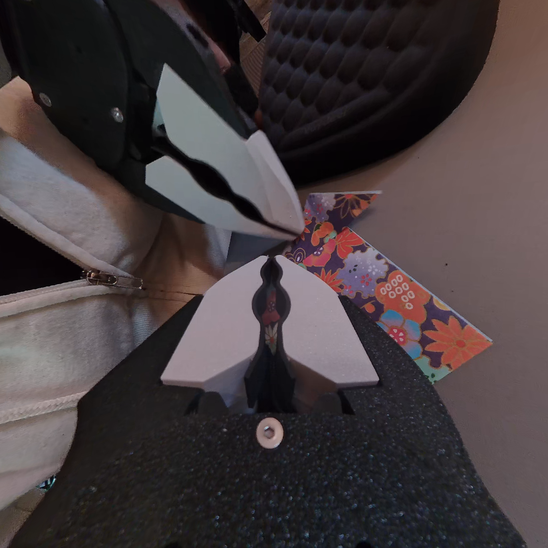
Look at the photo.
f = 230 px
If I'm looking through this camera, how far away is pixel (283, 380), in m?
~0.127 m.
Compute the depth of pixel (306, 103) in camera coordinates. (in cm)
~13.1 cm.
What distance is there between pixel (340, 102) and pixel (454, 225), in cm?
~8.0 cm.
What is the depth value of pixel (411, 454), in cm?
~4.7 cm.
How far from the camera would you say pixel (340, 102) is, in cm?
~11.5 cm.
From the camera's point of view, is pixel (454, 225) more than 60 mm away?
Yep.
